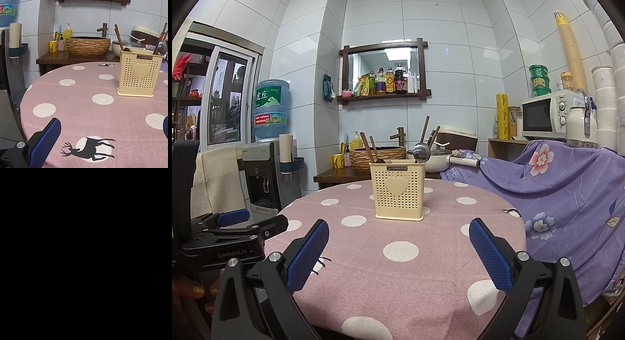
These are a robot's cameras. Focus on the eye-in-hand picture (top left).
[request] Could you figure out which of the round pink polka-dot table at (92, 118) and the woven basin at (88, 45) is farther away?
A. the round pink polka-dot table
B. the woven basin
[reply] B
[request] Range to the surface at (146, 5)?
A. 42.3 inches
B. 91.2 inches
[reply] A
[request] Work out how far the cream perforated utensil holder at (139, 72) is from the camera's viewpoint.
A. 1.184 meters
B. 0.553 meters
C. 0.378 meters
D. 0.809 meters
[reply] C
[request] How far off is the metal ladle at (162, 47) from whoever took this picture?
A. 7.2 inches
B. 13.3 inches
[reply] B
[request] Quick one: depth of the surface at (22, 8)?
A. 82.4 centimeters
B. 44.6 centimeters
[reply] A
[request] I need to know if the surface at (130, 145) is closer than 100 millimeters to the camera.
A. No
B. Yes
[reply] A
